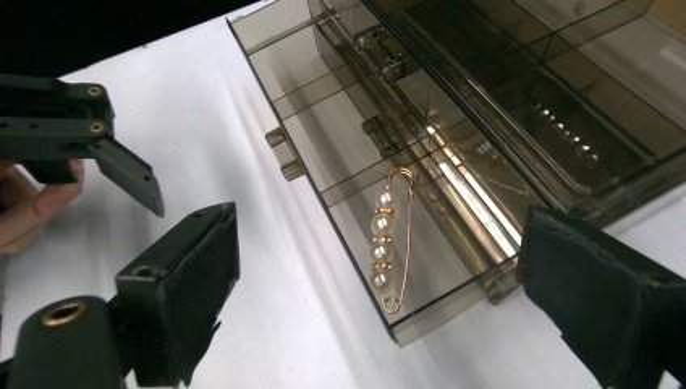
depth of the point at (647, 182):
10.7cm.
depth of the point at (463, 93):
13.3cm.
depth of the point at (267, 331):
20.4cm.
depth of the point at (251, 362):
19.7cm.
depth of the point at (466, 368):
18.1cm.
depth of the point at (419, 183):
23.3cm.
